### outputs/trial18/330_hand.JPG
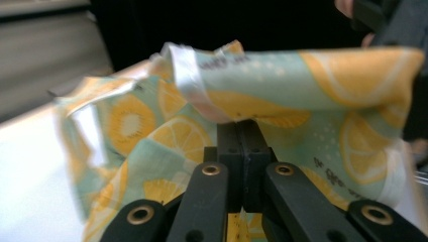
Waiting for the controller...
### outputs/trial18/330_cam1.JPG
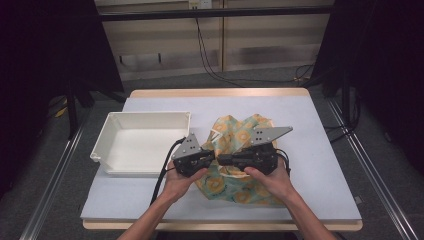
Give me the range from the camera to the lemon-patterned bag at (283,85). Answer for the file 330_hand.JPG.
about 8.0 cm

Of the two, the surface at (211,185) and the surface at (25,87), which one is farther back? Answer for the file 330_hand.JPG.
the surface at (25,87)

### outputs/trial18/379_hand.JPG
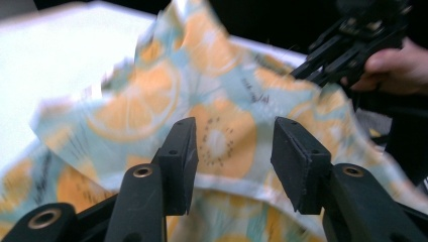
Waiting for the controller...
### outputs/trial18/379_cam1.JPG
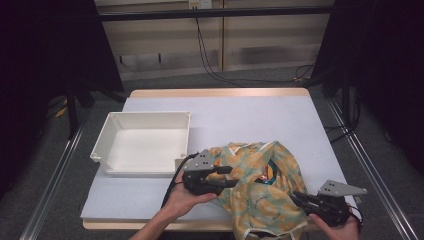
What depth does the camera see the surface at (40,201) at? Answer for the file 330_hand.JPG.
about 22.9 cm

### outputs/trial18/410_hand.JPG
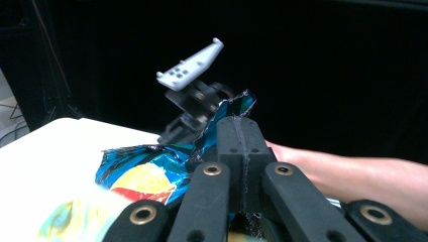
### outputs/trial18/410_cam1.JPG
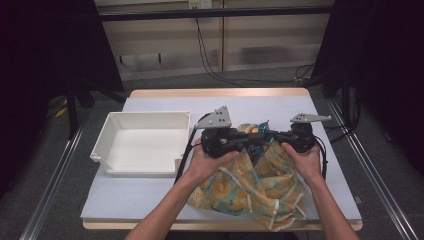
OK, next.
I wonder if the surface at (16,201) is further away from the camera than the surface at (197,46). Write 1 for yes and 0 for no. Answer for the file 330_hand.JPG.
0

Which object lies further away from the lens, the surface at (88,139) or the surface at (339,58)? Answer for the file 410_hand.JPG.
the surface at (339,58)

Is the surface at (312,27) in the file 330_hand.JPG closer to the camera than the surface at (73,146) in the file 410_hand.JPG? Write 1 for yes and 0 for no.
0

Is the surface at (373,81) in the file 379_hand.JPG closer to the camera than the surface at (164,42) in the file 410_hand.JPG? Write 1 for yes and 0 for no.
1

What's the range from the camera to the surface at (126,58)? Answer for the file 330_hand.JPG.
about 137.1 cm

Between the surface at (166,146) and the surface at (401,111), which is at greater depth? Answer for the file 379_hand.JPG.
the surface at (401,111)

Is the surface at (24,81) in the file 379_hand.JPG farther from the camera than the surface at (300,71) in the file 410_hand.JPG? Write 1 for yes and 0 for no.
0

